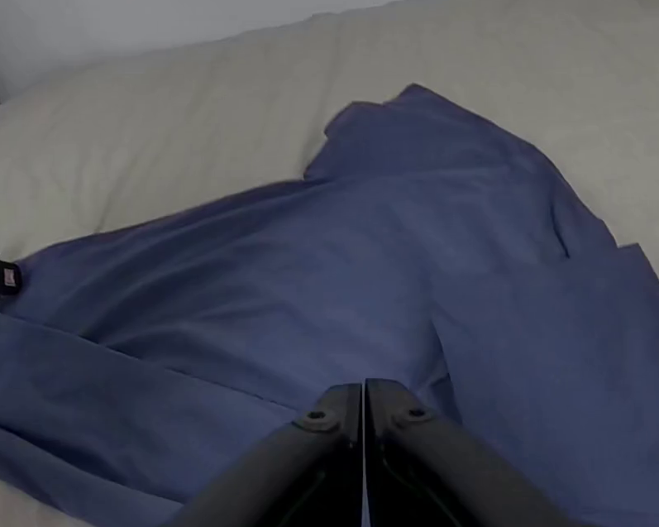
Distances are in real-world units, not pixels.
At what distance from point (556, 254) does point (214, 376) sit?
27.1 cm

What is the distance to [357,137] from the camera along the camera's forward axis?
491mm

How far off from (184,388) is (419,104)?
398mm

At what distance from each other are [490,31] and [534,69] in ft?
0.589

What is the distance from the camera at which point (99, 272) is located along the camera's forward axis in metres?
0.443

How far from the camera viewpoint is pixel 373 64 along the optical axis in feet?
2.218

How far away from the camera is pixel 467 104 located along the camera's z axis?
20.65 inches

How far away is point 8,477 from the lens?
0.289 meters

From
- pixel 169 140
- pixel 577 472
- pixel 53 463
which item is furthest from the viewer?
pixel 169 140

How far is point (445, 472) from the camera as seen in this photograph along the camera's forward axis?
73mm

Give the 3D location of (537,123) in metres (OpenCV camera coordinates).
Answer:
(0.228, -0.148, 0.463)

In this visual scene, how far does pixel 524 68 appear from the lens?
56.3 centimetres

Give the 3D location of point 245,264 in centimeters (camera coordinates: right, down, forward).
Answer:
(-7.2, 0.2, 40.3)

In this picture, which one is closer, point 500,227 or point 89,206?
point 500,227

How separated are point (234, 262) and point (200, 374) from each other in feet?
0.356

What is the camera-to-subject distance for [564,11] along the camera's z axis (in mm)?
686

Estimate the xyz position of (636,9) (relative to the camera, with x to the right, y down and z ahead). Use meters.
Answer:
(0.551, -0.437, 0.634)

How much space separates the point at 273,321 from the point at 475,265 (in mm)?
158

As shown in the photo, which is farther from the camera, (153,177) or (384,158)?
(153,177)

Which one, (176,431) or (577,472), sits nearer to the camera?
(577,472)

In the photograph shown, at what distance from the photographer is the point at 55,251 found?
1.611ft

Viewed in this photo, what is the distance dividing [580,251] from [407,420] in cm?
29.5

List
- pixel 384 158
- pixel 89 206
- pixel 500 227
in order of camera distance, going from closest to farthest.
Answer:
pixel 500 227, pixel 384 158, pixel 89 206
